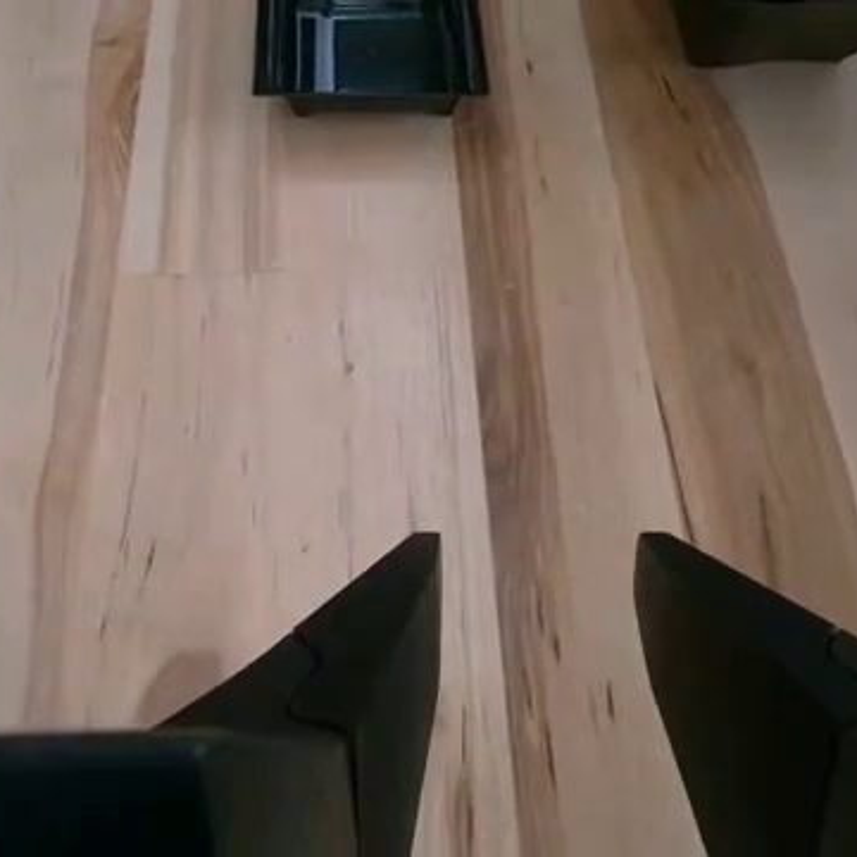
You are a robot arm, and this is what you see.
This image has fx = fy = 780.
With respect to the gripper tips, the lateral displacement of the square plate located at 370,48 is 4.2 centimetres left.
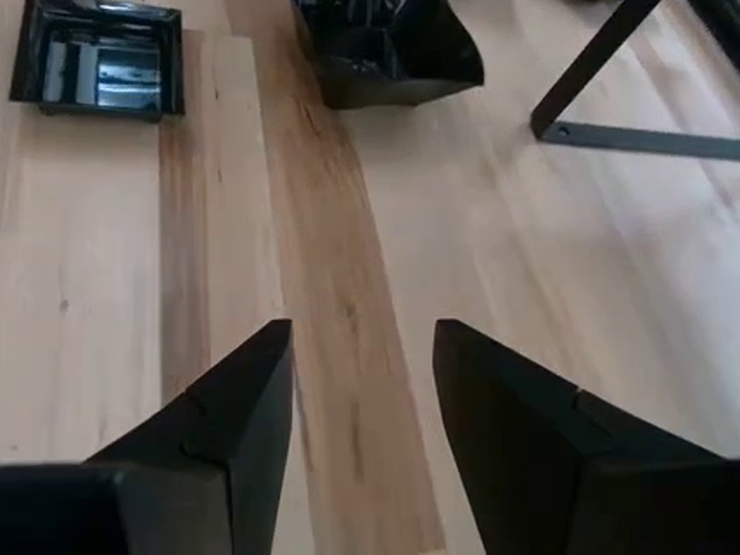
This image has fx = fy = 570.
With respect to the gripper tips, the lateral displacement of the square dish located at 97,54 is 10.2 centimetres left.
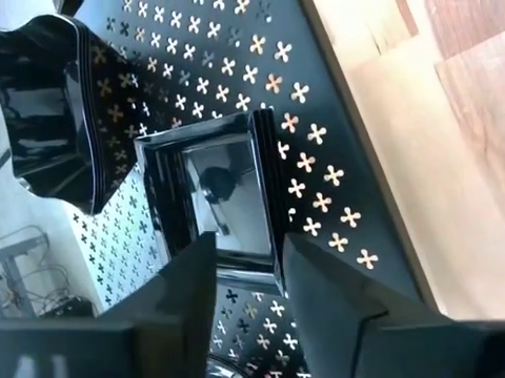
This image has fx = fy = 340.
With respect to the gripper tips, the lateral displacement of the square plate located at 217,205 is 1.3 centimetres left.
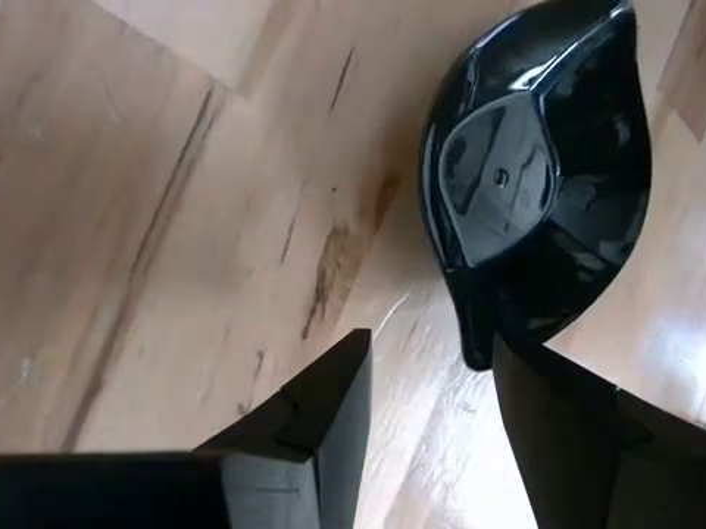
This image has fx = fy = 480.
With respect to the gripper tips, the lateral displacement of the plate located at 540,162 is 3.1 centimetres right.
